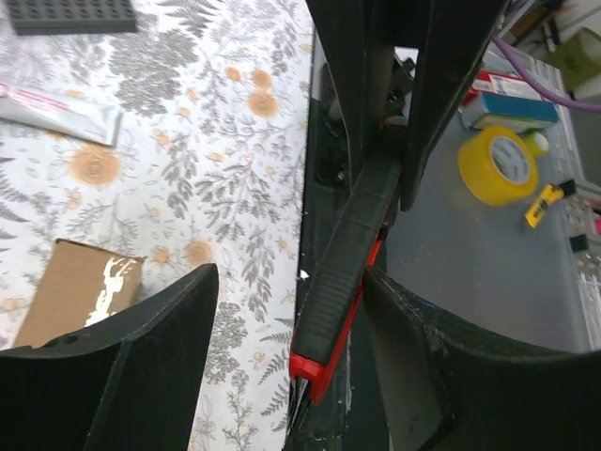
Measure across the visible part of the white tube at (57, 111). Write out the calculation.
True size ≈ 3.7 cm
Edges: (54, 131), (61, 96)
Apparent size = √((61 - 54)² + (131 - 96)²) = 36 px
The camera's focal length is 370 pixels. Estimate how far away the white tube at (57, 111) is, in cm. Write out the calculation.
Distance = focal length × true size / apparent size = 370 × 3.7 / 36 = 38.0 cm
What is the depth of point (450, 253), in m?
0.534
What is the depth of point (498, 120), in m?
0.624
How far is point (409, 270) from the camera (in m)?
0.495
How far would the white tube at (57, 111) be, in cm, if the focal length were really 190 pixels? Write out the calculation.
Distance = focal length × true size / apparent size = 190 × 3.7 / 36 = 19.5 cm
